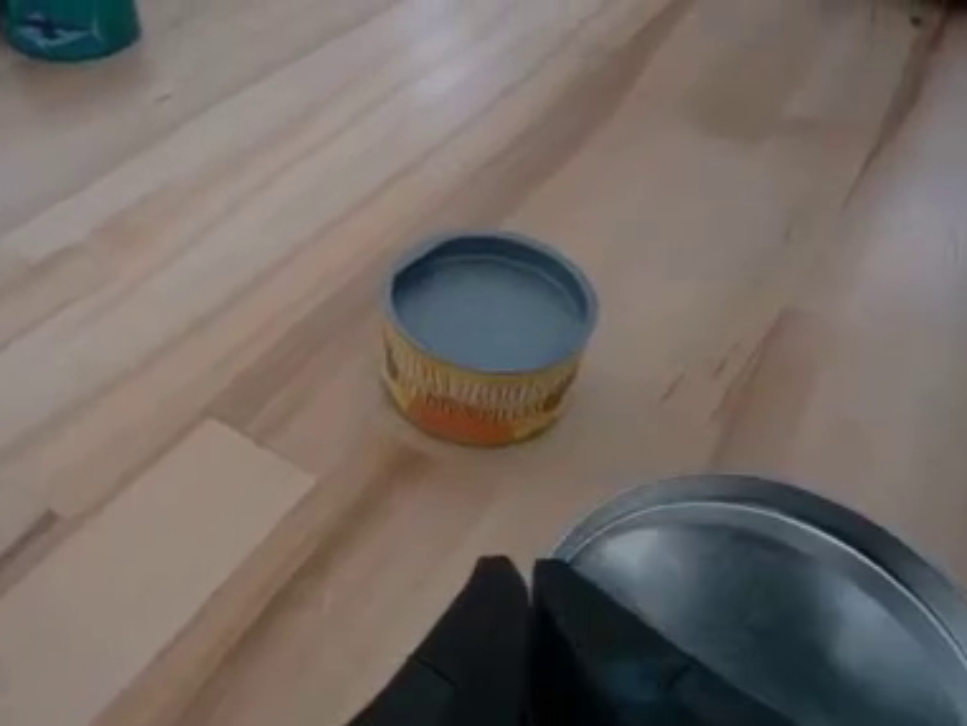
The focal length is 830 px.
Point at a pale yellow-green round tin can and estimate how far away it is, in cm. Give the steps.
Pixel: (491, 300)
Edge pixels: (489, 234), (489, 445)
Size in pixels = 445 - 234 = 211 px
Actual size ~ 6.8 cm
Distance from the camera = focal length * actual size / size in pixels = 830 * 6.8 / 211 = 26.7 cm
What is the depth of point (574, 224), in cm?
32.7
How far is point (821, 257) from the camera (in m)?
0.330
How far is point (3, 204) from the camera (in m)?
0.301
